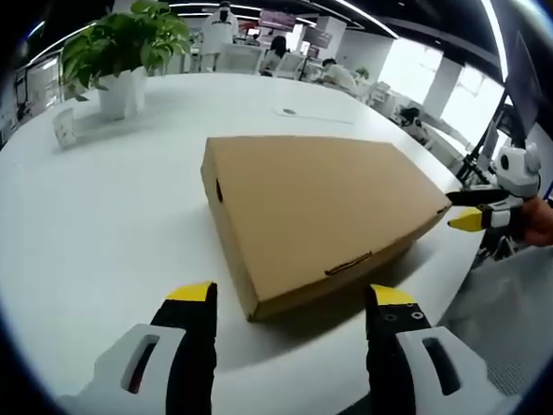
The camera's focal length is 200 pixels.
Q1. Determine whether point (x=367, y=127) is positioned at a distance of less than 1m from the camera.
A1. Yep.

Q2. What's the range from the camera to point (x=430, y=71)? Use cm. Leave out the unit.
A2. 292.6

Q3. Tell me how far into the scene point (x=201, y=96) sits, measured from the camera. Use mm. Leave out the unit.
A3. 518

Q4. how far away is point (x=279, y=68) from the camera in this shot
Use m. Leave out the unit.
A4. 2.264

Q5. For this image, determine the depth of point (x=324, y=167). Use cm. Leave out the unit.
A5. 19.1

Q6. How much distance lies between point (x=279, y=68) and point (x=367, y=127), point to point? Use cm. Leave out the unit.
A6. 232.7

